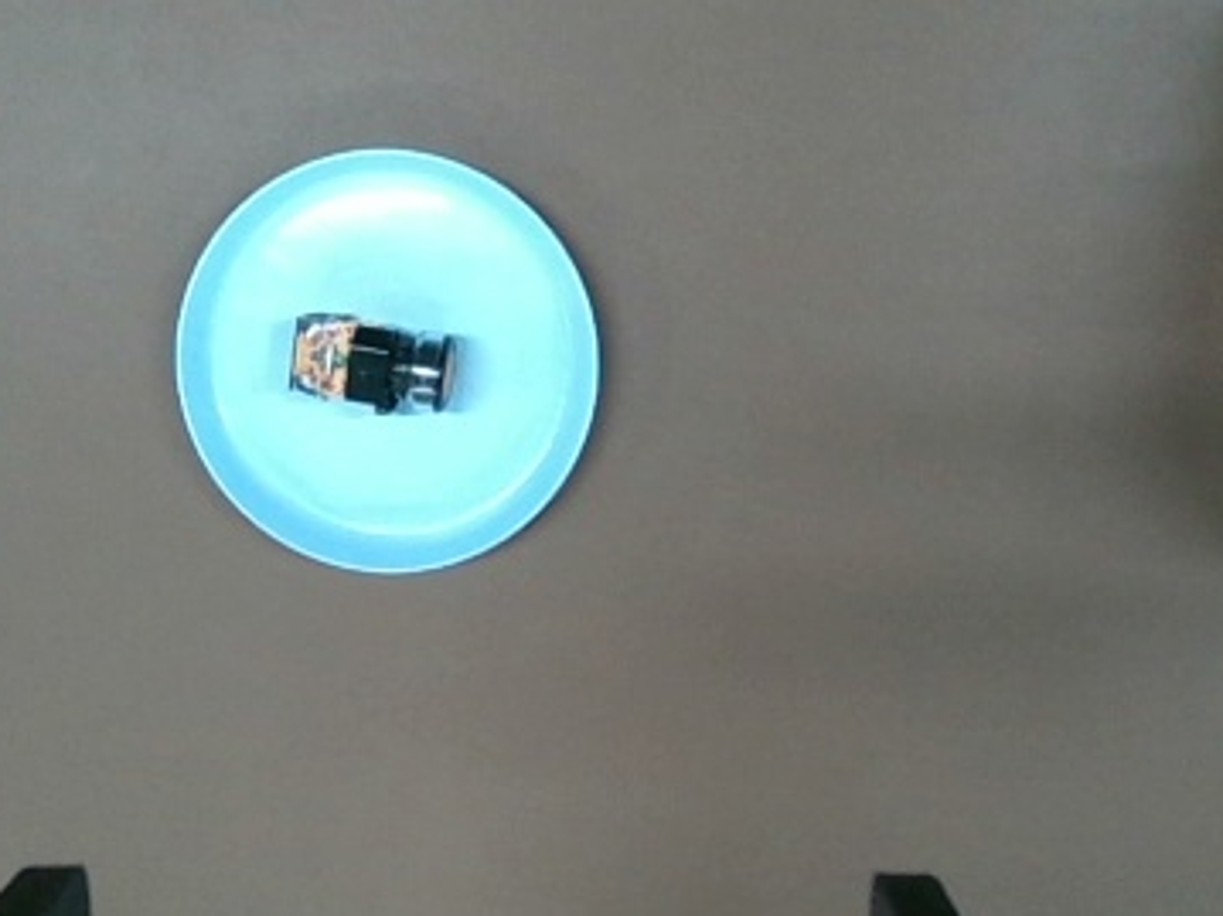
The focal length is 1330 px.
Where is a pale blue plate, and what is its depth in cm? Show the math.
Location: (390, 236)
Endpoints: (178, 360), (597, 360)
Span in the image = 597 − 178 = 419 px
Physical span ≈ 18.5 cm
Depth = focal length × physical span ÷ span in the image = 1330 × 18.5 ÷ 419 = 58.7 cm
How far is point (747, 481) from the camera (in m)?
0.596
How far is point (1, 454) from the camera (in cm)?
60.9
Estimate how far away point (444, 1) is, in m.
0.569
